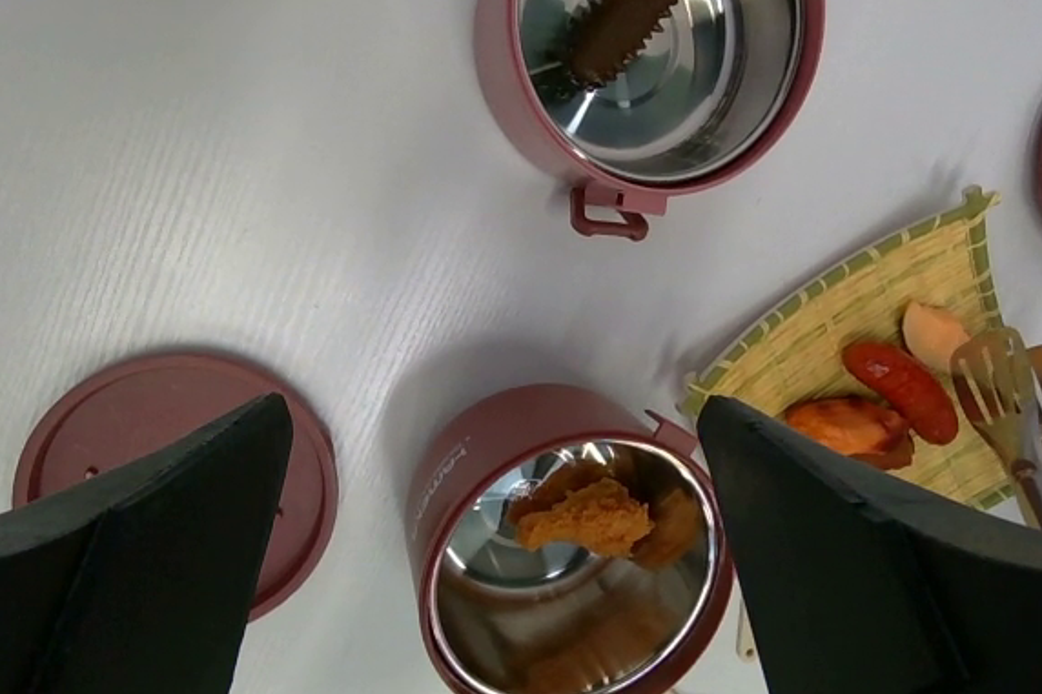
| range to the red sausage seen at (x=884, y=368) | 40.6 centimeters |
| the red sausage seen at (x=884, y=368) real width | 2.8 centimeters |
